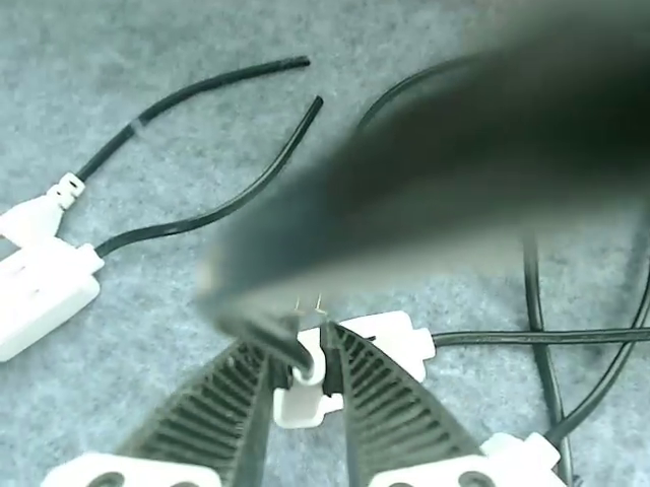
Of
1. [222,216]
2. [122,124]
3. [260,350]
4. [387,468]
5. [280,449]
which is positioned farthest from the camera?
[122,124]

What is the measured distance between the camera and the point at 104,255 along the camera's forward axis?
195mm

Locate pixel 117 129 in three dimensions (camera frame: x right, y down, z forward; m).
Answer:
(-0.106, -0.055, 0.222)

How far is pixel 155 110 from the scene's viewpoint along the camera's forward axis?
22.1 centimetres

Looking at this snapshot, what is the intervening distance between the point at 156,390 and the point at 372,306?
9.2 centimetres

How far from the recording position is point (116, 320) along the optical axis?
7.57 inches

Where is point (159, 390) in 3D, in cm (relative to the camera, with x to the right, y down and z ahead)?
(-7.0, 5.8, 18.3)

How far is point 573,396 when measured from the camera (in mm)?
178

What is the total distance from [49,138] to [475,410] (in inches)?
8.98

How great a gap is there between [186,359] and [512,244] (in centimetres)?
14.5

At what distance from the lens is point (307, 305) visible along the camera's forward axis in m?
0.191

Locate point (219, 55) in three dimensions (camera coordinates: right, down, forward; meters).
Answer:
(-0.059, -0.096, 0.234)

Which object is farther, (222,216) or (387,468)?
(222,216)

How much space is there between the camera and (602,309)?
0.189 m

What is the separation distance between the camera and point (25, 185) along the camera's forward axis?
8.42 inches

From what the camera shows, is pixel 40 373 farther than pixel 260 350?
Yes

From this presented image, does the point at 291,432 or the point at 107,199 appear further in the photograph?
the point at 107,199

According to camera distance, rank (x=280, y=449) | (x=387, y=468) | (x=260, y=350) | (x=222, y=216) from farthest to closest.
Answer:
(x=222, y=216) > (x=280, y=449) > (x=260, y=350) > (x=387, y=468)

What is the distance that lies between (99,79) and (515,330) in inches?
9.04

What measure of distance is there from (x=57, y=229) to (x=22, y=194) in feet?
0.091

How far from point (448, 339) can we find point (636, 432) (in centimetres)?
7.8

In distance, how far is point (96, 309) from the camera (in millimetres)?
194

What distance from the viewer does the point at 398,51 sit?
23.1 cm
